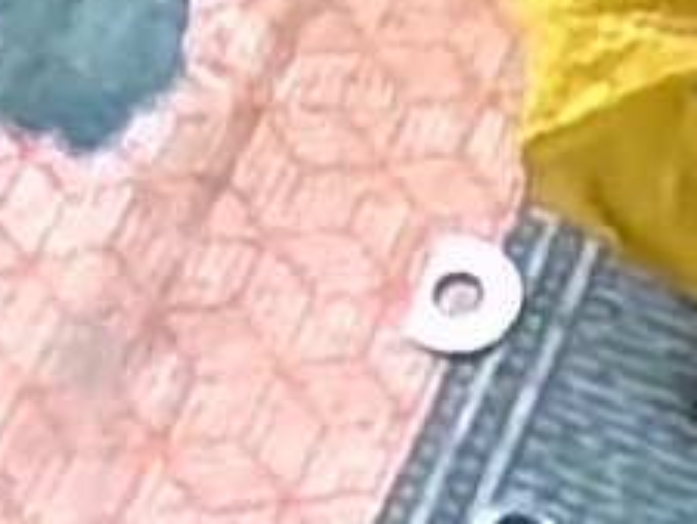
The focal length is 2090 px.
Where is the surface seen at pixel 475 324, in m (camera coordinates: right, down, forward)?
(0.019, 0.009, 0.305)

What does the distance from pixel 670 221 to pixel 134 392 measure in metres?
0.08

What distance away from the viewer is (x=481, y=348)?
0.997 ft

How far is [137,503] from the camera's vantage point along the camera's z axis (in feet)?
0.96

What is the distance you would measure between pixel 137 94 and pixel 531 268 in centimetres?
6.7

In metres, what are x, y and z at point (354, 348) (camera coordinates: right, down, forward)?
(0.001, 0.013, 0.306)

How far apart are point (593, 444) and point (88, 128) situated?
9.2 cm

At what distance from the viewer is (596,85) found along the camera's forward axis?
255 mm

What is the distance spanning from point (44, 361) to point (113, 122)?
43 millimetres

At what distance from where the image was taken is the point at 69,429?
29.6cm

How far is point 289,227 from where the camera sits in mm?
315

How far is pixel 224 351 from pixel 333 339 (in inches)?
0.63

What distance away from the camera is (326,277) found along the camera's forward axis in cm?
31.1

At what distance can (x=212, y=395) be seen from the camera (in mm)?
300

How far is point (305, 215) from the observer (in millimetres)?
315

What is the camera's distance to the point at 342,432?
299 mm

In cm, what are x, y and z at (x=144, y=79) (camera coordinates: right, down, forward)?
(-3.2, -2.8, 32.7)
